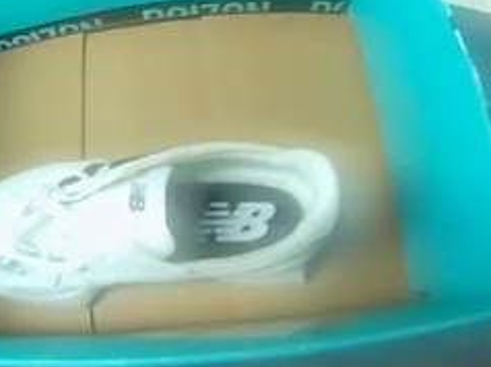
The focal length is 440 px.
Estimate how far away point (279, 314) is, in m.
0.327
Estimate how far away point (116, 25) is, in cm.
36.4
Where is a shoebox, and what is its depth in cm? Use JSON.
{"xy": [277, 17], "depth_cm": 36.6}
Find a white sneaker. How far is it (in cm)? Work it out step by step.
Position in the image: (58, 234)
Opposite edges: (134, 159), (148, 281)
Size in the image = sqrt((148 - 134)^2 + (281 - 159)^2) = 123 px
True size ≈ 7.2 cm
Distance = focal length * true size / size in the image = 440 * 7.2 / 123 = 25.8 cm
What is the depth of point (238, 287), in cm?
33.1
